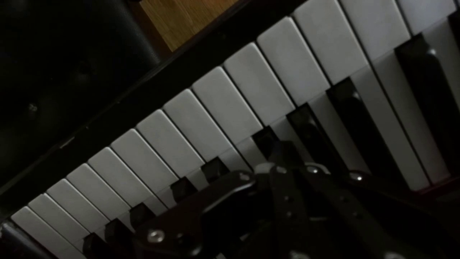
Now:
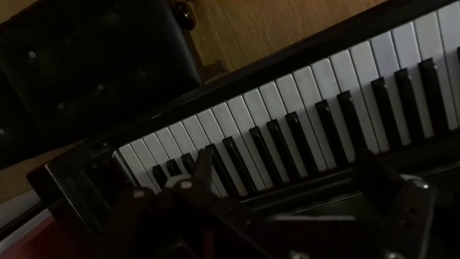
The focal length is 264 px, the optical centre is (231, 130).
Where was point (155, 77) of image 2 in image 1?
[102, 78]
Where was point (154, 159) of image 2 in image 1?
[81, 225]
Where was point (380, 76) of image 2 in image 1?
out of view
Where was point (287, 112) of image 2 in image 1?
[328, 82]
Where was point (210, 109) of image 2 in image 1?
[160, 109]
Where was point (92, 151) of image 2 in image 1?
out of view
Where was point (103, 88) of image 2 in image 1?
[36, 109]
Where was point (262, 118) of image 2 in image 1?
[275, 108]
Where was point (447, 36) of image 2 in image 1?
out of view
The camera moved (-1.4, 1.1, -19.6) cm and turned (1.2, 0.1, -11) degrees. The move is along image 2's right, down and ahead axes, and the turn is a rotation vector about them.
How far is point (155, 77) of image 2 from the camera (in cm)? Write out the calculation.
Match in image 1: (102, 78)
Lens distortion: small
Without the rotation = (102, 78) rotated by (-1.2, -0.1, 11) degrees = (114, 60)
Parallax in x = 114 - 155 = -41 px
Pixels from centre = 114 - 231 = -117 px
Depth = (focal length * move right - pixels from centre * move ahead) / parallax = (264 * (-1.4) - (-117) * (-19.6)) / (-41) = (-369.6 - 2293.2) / (-41) = -2662.8 / (-41) = 64.9 cm
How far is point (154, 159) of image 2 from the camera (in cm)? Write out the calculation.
Match in image 1: (81, 225)
Lens distortion: small
Without the rotation = (81, 225) rotated by (-1.2, -0.1, 11) degrees = (63, 201)
Parallax in x = 63 - 154 = -91 px
Pixels from centre = 63 - 231 = -168 px
Depth = (focal length * move right - pixels from centre * move ahead) / parallax = (264 * (-1.4) - (-168) * (-19.6)) / (-91) = (-369.6 - 3292.8) / (-91) = -3662.4 / (-91) = 40.2 cm
